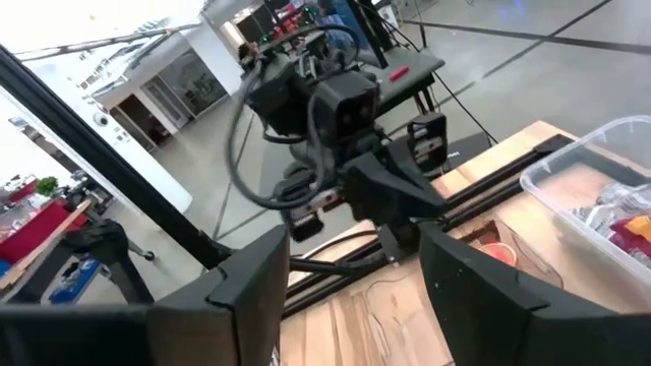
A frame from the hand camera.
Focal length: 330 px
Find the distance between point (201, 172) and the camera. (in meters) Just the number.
5.23
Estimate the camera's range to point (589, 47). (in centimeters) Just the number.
244
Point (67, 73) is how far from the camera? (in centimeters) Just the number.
419
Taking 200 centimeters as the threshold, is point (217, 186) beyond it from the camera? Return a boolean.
true
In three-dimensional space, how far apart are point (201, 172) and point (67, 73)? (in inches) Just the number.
82
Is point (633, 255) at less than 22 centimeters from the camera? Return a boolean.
false
